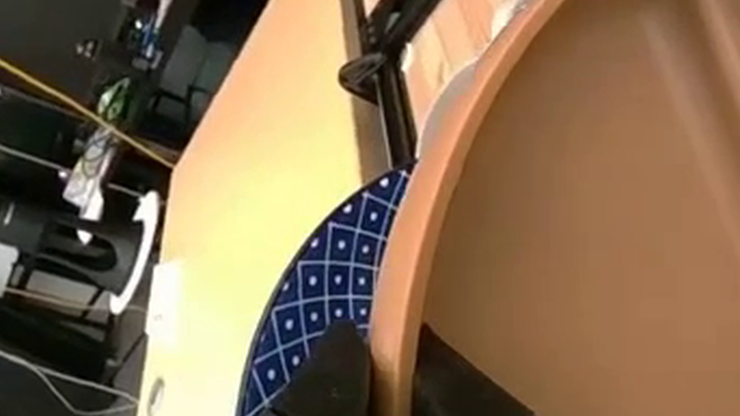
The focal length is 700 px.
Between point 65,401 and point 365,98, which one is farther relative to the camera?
point 65,401

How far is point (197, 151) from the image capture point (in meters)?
1.49

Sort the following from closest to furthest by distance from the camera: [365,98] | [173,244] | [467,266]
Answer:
[467,266], [365,98], [173,244]

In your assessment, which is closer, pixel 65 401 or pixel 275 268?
pixel 275 268

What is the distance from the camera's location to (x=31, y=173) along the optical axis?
12.655 ft

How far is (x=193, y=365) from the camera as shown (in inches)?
40.40

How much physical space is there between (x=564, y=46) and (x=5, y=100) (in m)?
4.03

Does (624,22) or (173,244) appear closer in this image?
(624,22)

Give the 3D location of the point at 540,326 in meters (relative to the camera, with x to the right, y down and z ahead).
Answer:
(0.029, 0.021, 0.123)

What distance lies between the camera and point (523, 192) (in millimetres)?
123

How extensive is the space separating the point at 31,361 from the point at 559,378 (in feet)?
12.98

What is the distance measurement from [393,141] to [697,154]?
0.55 metres

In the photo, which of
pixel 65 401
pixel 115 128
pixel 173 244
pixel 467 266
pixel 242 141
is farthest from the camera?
pixel 65 401

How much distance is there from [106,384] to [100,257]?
65.92 inches

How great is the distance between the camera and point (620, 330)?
0.417ft

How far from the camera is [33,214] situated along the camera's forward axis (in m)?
2.03

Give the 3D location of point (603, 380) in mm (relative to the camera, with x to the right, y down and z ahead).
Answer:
(41, 30, 125)

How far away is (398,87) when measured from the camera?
72.6cm

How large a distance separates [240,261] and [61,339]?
135.13 inches

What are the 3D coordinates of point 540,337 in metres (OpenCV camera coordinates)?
(0.029, 0.022, 0.122)

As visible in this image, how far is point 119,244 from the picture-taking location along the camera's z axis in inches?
82.57

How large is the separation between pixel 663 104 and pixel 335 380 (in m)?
0.09

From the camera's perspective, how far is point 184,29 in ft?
7.00
